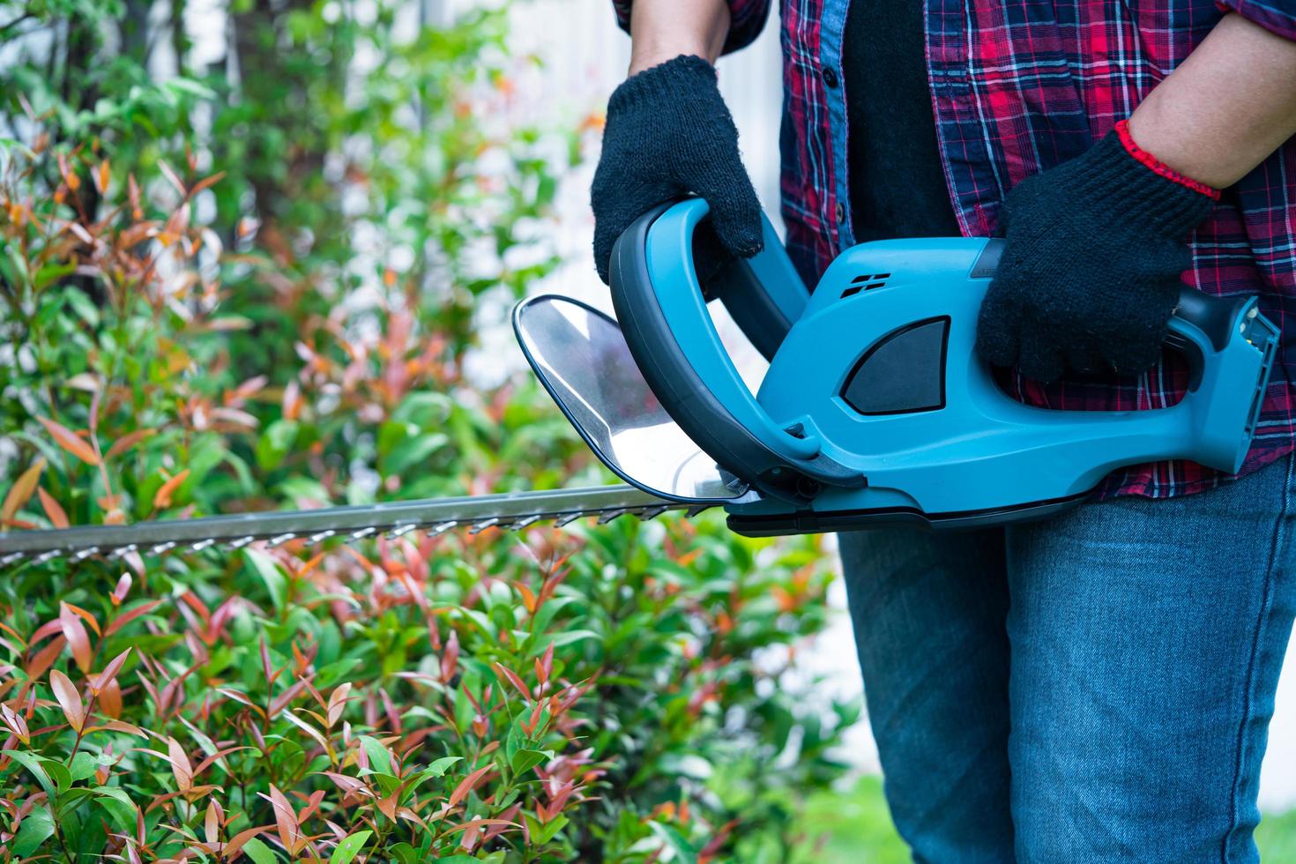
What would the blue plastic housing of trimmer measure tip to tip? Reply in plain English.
Around 42.8 centimetres, longest side.
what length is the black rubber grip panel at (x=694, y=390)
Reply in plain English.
Best guess, 16.9 centimetres.
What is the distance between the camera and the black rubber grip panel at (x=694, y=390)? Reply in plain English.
100.0 centimetres from the camera.
